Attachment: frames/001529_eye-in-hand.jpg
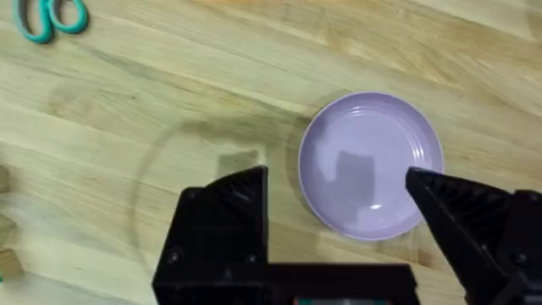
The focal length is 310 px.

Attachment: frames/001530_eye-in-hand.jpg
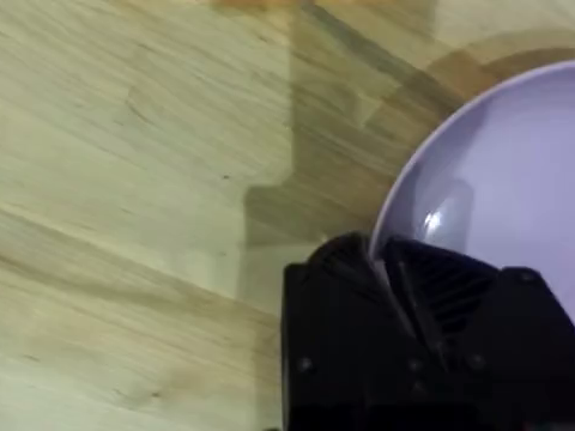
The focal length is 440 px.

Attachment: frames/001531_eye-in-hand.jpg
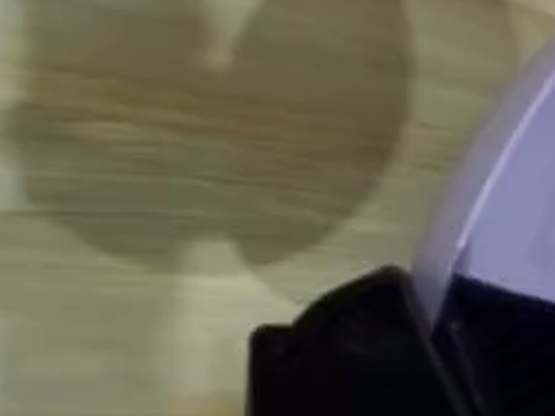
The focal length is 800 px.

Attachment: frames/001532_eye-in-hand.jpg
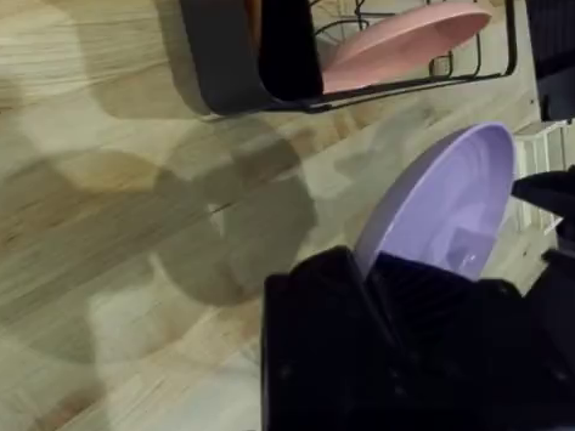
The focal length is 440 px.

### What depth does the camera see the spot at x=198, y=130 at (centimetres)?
40

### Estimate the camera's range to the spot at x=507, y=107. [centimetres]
79

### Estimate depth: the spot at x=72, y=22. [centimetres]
32

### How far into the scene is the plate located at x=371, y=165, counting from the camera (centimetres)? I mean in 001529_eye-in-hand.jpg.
39

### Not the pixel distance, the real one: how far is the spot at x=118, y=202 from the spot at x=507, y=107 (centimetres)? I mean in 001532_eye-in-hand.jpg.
70

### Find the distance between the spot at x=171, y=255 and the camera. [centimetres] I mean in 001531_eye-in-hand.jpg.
37

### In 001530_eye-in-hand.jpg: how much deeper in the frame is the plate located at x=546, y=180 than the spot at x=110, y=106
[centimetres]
3

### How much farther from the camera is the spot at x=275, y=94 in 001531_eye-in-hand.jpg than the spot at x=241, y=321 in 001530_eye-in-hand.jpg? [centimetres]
14

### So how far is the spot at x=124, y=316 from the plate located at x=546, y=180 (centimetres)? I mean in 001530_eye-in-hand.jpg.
22

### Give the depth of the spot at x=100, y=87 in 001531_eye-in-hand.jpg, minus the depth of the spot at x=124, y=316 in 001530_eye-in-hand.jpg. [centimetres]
12

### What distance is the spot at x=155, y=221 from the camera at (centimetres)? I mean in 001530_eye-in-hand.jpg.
20

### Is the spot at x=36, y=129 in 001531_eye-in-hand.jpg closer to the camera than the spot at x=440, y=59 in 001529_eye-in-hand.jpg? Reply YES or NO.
YES

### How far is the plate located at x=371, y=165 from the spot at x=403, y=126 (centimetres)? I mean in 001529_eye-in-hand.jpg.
6

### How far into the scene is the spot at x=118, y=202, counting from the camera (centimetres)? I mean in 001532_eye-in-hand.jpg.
35

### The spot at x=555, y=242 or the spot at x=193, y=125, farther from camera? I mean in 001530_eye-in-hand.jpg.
spot at x=555, y=242

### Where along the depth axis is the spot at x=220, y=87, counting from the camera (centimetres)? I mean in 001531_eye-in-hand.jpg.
36

